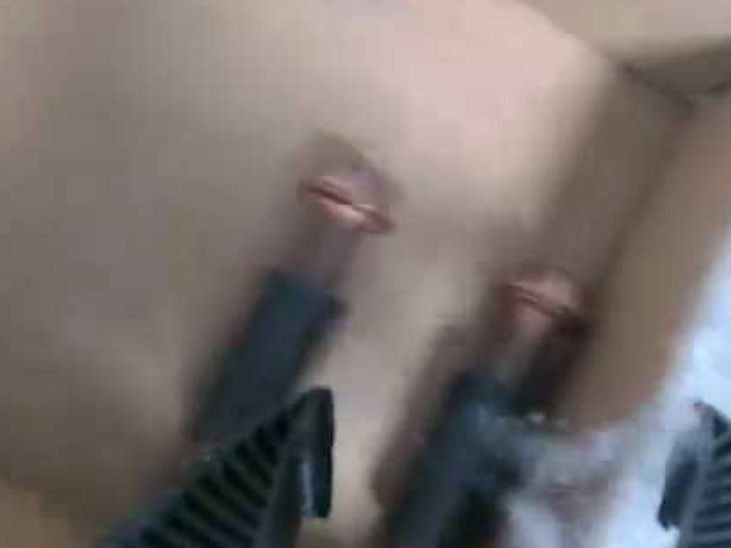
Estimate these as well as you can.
Point (632, 406) is how far from the camera?
Options: 5.4 in | 10.8 in | 2.7 in
-> 5.4 in
in the picture how much farther away point (338, 337) is than point (699, 475)
Options: 2.4 in | 1.7 in | 3.6 in
-> 2.4 in
Find the depth of point (274, 98).
Options: 6.8 in | 19.1 in | 9.6 in | 13.5 in
-> 6.8 in
Point (699, 475) to point (137, 137), how far?
Options: 7.8 in | 4.9 in | 19.7 in | 12.4 in
-> 4.9 in
What's the camera depth reading for point (48, 504)?
Options: 4.3 in | 6.0 in
-> 6.0 in
